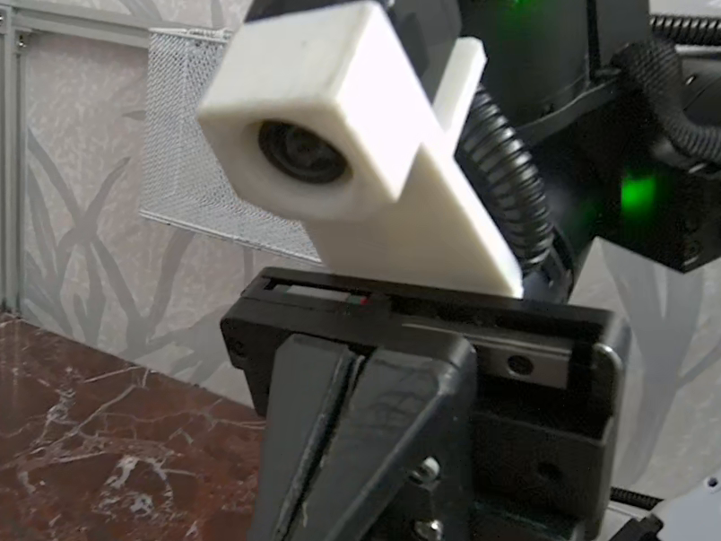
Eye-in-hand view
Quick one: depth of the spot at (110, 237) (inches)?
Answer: 30.7 inches
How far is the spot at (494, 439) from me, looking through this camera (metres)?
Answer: 0.162 metres
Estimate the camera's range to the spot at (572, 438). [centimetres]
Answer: 15.2 centimetres
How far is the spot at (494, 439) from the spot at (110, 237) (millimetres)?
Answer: 725 millimetres
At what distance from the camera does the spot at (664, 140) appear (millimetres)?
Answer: 231 millimetres
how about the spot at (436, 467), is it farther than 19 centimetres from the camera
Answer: No
